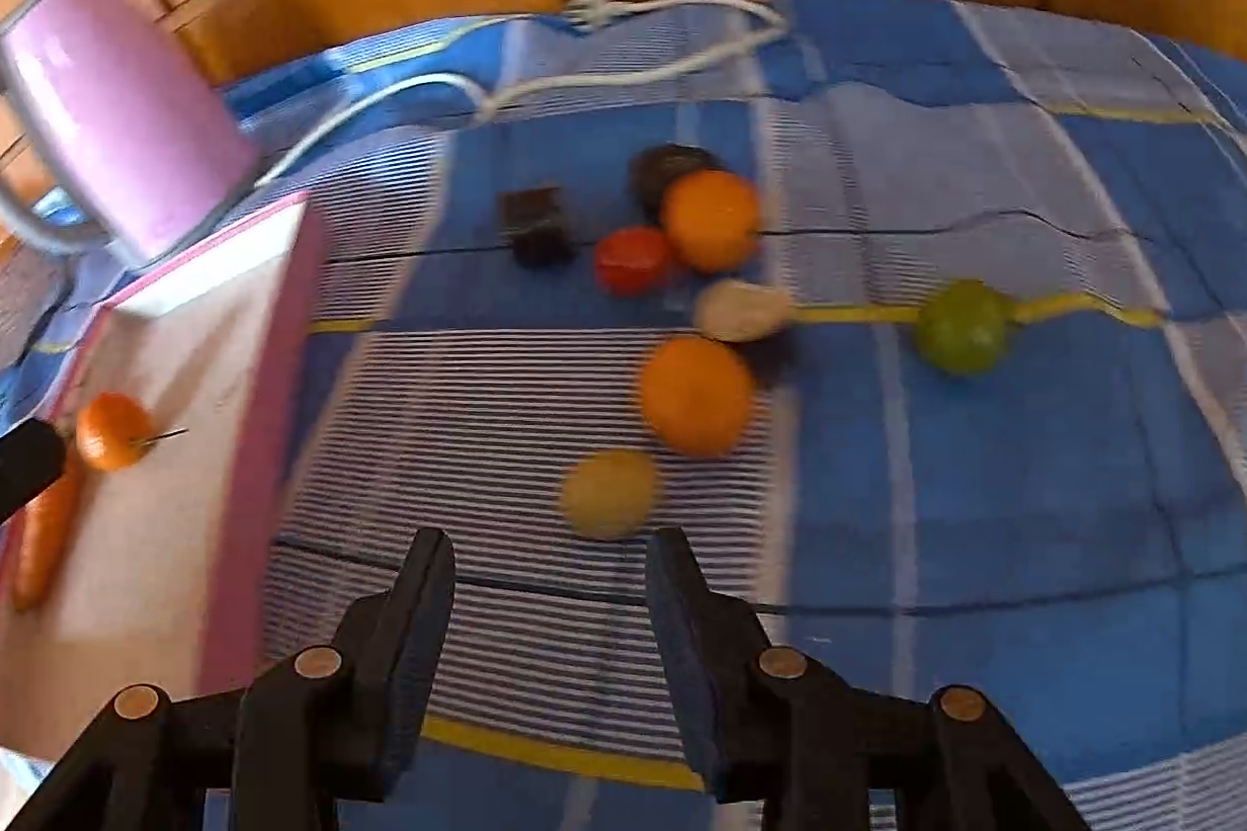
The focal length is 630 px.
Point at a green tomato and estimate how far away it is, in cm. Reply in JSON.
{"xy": [964, 322], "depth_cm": 15.7}
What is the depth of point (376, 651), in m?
0.079
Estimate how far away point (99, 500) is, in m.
0.256
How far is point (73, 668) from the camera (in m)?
0.194
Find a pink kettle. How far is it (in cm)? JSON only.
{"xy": [119, 116], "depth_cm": 32.0}
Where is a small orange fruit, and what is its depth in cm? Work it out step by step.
Position in the image: (693, 390)
Opposite edges: (639, 378), (750, 415)
Apparent size = √((750 − 639)² + (415 − 378)²) = 117 px
True size ≈ 3.4 cm
Depth = focal length × true size / apparent size = 630 × 3.4 / 117 = 18.3 cm
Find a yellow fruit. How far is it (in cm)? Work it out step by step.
Position in the image: (609, 495)
Opposite edges: (560, 494), (658, 494)
Apparent size = 658 − 560 = 98 px
True size ≈ 2.7 cm
Depth = focal length × true size / apparent size = 630 × 2.7 / 98 = 17.4 cm
